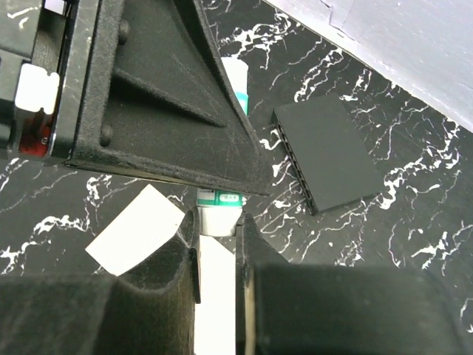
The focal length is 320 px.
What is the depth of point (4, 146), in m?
0.073
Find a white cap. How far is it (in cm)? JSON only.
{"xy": [235, 66], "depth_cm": 13.4}
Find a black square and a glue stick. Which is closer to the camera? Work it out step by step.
Black square: pixel (337, 174), depth ≈ 41.8 cm
Glue stick: pixel (219, 203), depth ≈ 12.8 cm
Comparison: 12.8 < 41.8
Closer: glue stick
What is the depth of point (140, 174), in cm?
9.3
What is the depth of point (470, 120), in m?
0.489
